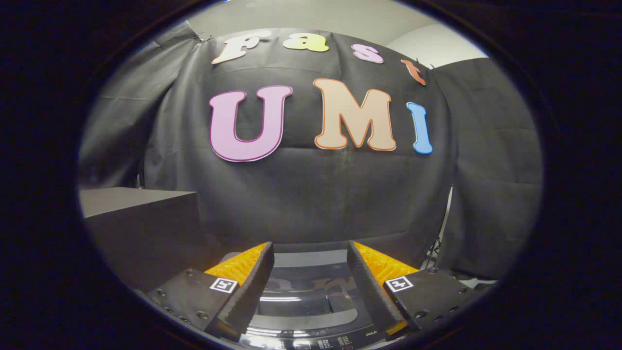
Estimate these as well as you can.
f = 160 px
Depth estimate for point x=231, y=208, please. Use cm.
46 cm from the camera.
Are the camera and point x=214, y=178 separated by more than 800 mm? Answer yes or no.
No.
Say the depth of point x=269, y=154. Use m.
About 0.47 m.
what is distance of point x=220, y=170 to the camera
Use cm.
The camera is 45 cm from point x=220, y=170.
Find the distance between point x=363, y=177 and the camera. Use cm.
Point x=363, y=177 sits about 52 cm away.
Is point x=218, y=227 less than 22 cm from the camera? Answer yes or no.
No.
